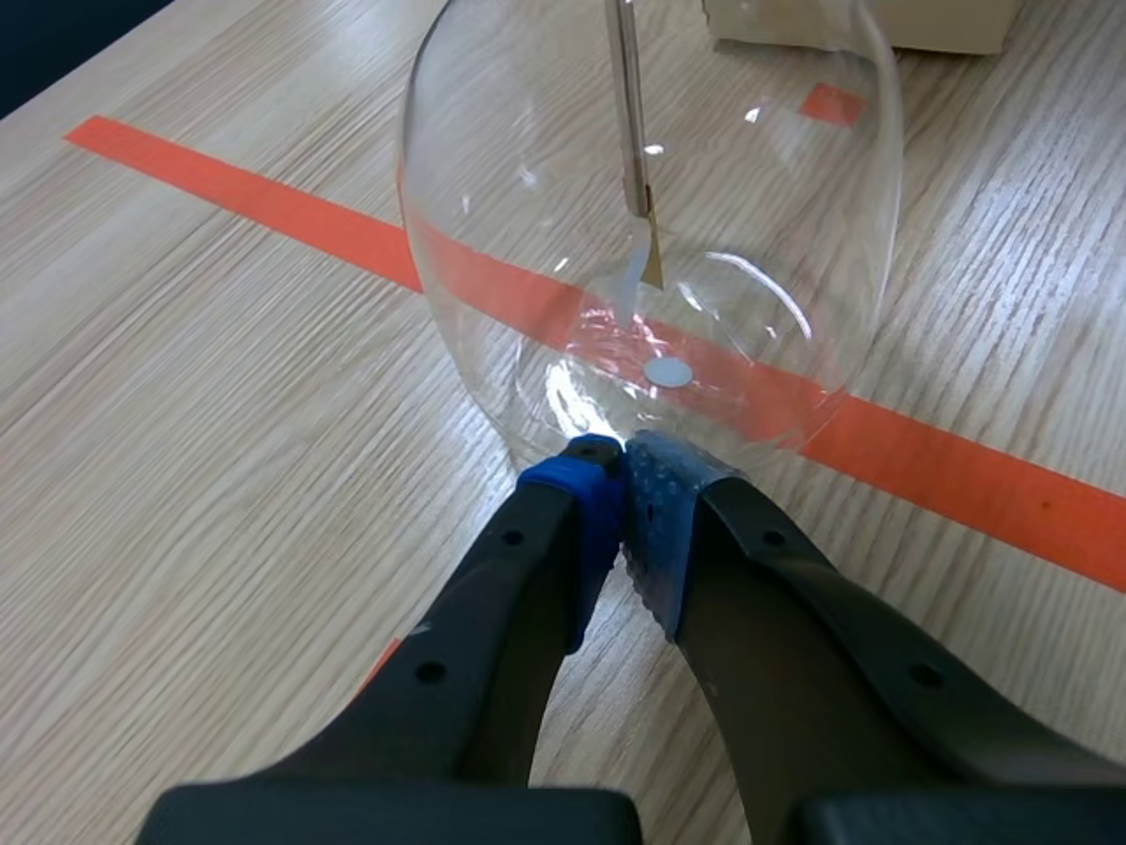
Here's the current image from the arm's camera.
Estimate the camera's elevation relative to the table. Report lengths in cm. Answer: The camera is at 14.1 cm.
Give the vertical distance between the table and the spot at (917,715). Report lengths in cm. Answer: It's 7.2 cm up.
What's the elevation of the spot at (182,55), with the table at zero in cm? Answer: Its height is 0.0 cm.
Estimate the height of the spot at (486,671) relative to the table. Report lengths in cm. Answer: It's 7.6 cm up.
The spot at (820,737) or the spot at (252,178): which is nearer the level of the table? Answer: The spot at (252,178) is lower.
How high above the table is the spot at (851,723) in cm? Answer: Its height is 6.5 cm.
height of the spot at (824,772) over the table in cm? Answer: Its height is 5.7 cm.
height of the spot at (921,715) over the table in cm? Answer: It's 7.2 cm up.
